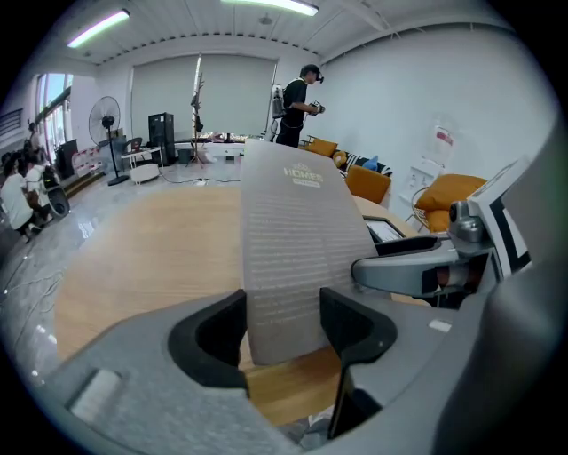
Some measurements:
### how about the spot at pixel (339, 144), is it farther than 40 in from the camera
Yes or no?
yes

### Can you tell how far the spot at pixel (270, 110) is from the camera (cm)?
266.9

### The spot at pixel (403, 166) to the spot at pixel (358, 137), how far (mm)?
912

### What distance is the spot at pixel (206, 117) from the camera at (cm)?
239.8

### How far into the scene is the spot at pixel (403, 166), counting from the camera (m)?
1.150

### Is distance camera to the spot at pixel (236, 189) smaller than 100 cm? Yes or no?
yes

